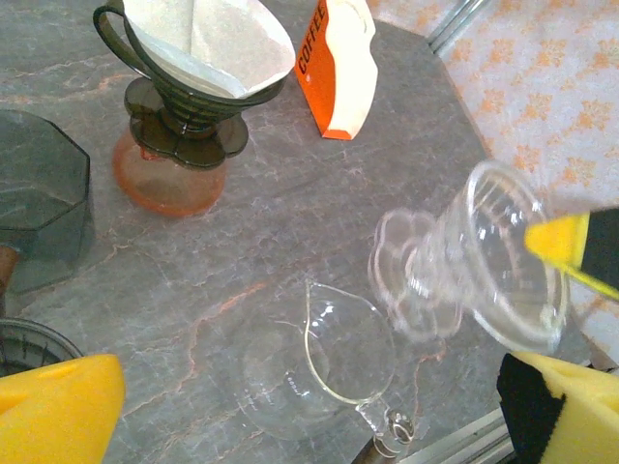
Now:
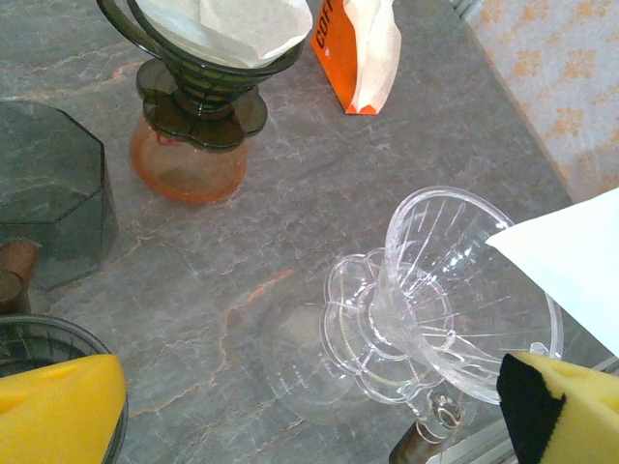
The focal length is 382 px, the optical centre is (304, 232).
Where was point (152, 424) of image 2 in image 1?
[117, 430]
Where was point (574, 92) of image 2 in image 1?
[532, 131]
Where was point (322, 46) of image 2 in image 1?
[304, 72]
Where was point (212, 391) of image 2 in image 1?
[178, 399]
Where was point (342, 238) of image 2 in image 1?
[312, 256]
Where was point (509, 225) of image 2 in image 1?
moved
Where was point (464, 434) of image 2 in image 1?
[417, 447]
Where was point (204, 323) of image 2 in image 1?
[174, 332]
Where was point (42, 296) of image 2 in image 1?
[13, 299]
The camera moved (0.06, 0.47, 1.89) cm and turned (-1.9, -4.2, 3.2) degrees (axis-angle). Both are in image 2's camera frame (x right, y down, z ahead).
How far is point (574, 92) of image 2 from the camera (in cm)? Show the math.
Match in image 1: (532, 131)
Lens distortion: small
Corrected for the turn = (532, 131) rotated by (1.9, 4.2, -3.2) degrees = (568, 98)
Disparity in x = 568 − 574 = -6 px, too small to triangulate
Estimated depth ≈ 65.5 cm
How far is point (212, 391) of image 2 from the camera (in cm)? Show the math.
Match in image 1: (178, 399)
Lens distortion: small
Corrected for the turn = (178, 399) rotated by (1.9, 4.2, -3.2) degrees = (219, 387)
Disparity in x = 219 − 212 = 7 px, too small to triangulate
Estimated depth ≈ 28.5 cm
